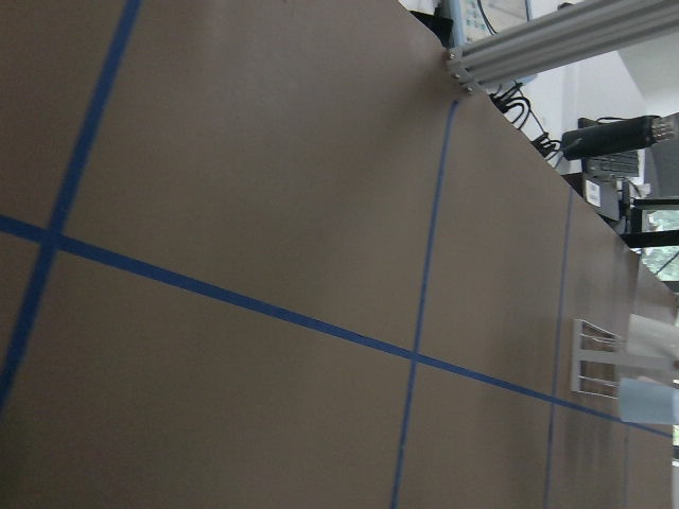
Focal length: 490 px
is the surface at (314, 221) closer than 60cm to the camera
A) Yes
B) No
=> A)
Assess if the surface at (471, 295) is at a larger distance from the camera than the surface at (568, 479).
A) Yes
B) No
=> B)
How far would I have to move to get from the surface at (550, 471) to the surface at (358, 406) in a straight line?
A) 157.1cm
B) 37.5cm
C) 76.7cm
=> B)
Work out whether the surface at (197, 170) or the surface at (408, 405) is the more distant one.
A) the surface at (197, 170)
B) the surface at (408, 405)
=> B)
